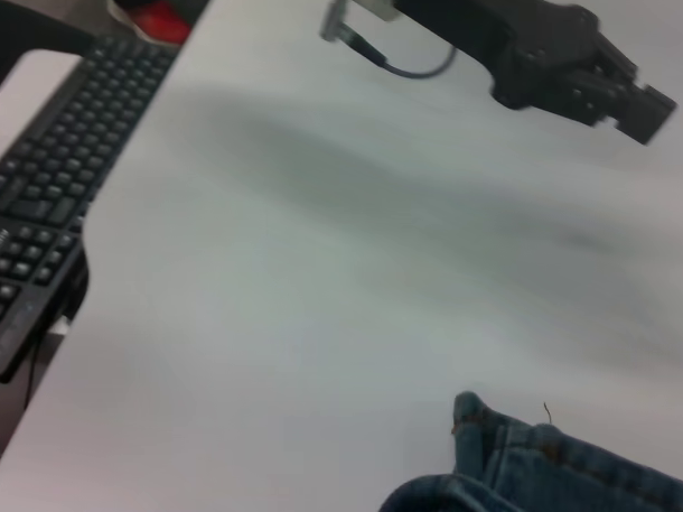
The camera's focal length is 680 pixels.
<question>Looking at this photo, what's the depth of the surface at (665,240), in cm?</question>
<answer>about 41.4 centimeters</answer>
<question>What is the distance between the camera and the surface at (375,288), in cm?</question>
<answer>about 38.2 centimeters</answer>
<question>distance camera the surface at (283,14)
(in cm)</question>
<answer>about 54.6 centimeters</answer>
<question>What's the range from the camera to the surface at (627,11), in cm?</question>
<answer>about 57.2 centimeters</answer>
